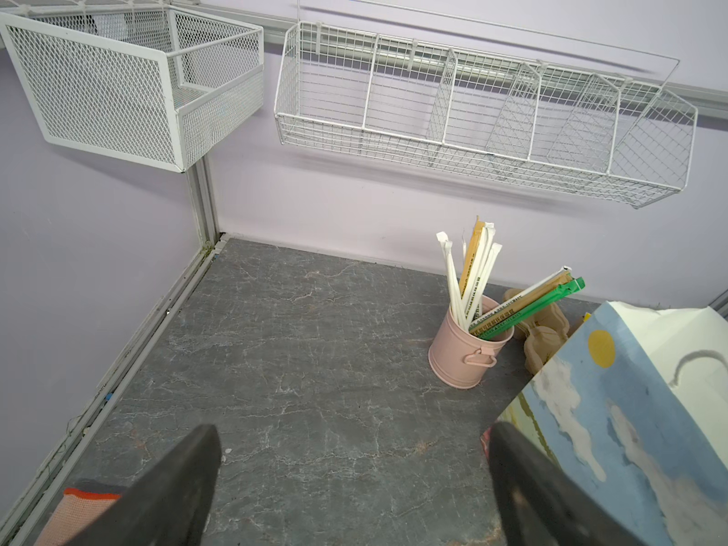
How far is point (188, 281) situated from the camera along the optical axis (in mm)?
597

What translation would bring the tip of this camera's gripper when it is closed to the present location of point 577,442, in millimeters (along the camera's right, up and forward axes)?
(197, -93, 194)

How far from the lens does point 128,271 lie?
18.85 inches

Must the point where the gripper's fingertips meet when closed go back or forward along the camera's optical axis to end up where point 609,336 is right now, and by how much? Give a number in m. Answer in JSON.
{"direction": "forward", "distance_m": 0.177}

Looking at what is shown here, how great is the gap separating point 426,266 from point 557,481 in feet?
2.249

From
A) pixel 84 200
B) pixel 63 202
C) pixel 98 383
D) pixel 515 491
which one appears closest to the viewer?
pixel 515 491

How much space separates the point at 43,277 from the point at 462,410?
0.581 meters

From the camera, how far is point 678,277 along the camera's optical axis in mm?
734

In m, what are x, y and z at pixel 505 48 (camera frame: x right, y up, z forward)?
(0.215, 0.320, 0.475)

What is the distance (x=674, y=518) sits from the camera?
0.695 ft

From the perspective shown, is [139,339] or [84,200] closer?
[84,200]

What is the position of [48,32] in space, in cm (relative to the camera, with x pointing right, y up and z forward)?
(-26.1, 18.6, 23.7)

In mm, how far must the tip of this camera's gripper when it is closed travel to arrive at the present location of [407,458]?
377

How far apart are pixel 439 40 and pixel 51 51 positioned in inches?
18.55

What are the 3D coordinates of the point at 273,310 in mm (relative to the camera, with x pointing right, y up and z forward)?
(-167, -65, 555)

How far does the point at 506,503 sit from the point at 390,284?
0.574 metres

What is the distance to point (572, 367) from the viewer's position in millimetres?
305

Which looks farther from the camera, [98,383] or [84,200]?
[98,383]

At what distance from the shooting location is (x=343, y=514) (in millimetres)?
362

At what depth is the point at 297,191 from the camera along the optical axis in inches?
25.62

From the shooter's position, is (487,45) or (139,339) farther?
(139,339)

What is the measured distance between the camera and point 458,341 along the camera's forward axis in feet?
1.492

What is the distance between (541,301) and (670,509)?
0.246 m

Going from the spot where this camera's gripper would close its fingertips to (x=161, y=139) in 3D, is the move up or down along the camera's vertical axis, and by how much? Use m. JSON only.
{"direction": "up", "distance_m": 0.172}

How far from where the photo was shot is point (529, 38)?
0.466m

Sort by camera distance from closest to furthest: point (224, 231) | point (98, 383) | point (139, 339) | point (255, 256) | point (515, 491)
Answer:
point (515, 491)
point (98, 383)
point (139, 339)
point (255, 256)
point (224, 231)

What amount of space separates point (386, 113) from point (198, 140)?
33.7cm
